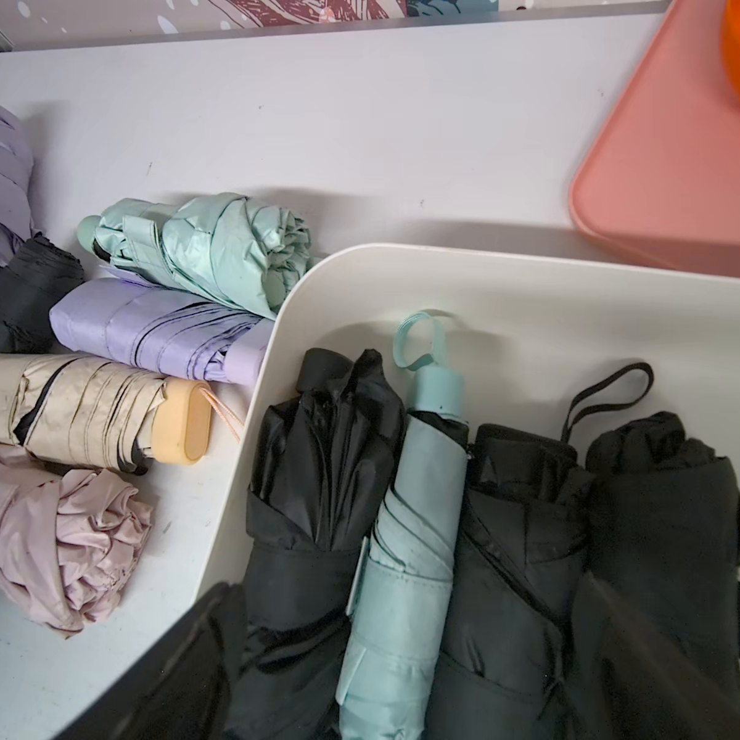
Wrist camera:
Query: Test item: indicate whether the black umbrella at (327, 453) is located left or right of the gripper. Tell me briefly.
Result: Left!
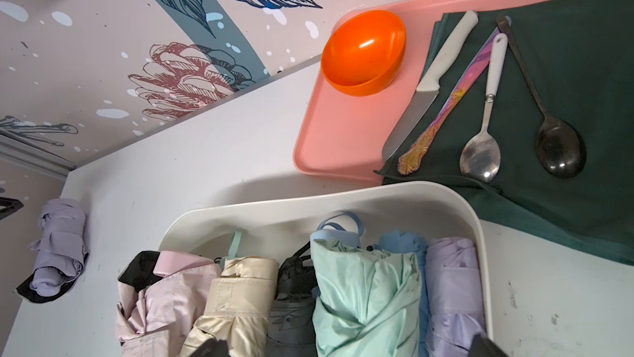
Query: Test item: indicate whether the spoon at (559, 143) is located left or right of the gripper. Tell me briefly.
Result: Right!
